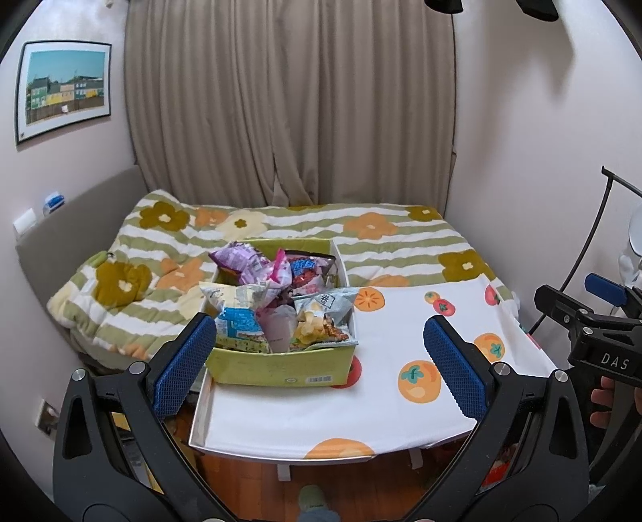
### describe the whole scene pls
A bedroom with a floral striped bedspread on the bed, drawn curtains behind it and a framed picture on the left wall. In front of the bed is a small table with a fruit-print white cover, holding an open box full of snack packets. Black gripper arms with blue pads reach in from the bottom of the view.

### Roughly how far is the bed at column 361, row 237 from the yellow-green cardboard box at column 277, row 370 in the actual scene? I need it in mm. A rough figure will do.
918 mm

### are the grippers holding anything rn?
no, both are empty

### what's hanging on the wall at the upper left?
a framed picture of buildings

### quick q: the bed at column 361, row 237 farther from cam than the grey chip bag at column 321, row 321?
yep

